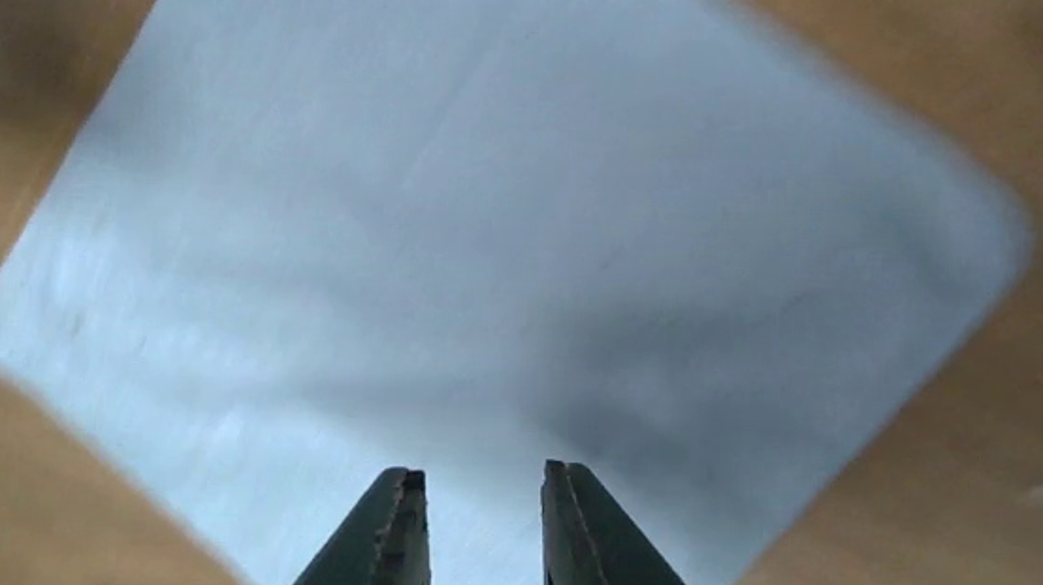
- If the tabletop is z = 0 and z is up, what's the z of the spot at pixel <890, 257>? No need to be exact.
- 0 in.
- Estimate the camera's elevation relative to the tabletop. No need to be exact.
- 5 in.
